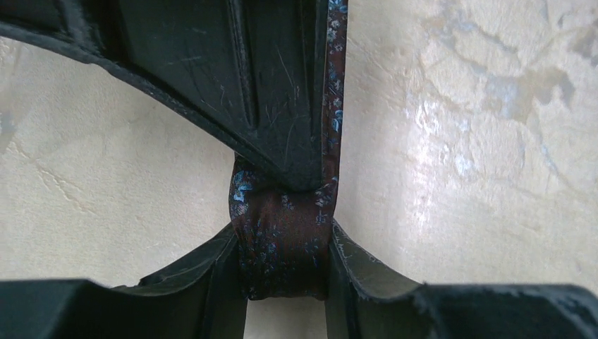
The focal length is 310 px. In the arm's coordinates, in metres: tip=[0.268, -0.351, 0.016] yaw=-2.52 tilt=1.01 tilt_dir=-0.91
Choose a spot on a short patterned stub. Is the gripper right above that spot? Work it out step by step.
Short patterned stub: at (281, 219)
Where the gripper would land: (287, 221)
Error right in the picture ≈ 0.001 m
Error up in the picture ≈ 0.001 m
Picture right, in the arm's axes = (cos(yaw), sin(yaw)) = (cos(-2.52), sin(-2.52)) = (-0.813, -0.582)
Picture up, in the arm's axes = (-sin(yaw), cos(yaw)) = (0.582, -0.813)
Move = error right × picture right + error up × picture up = 0.001 × (-0.813, -0.582) + 0.001 × (0.582, -0.813) = (0.000, -0.001) m
Goal = tip + move = (0.268, -0.351) + (0.000, -0.001) = (0.268, -0.352) m
Length of the move = √(0.000² + (-0.001)²) = 0.001 m
Lined up (within 0.02 m)? 0.001 < 0.02, so yes
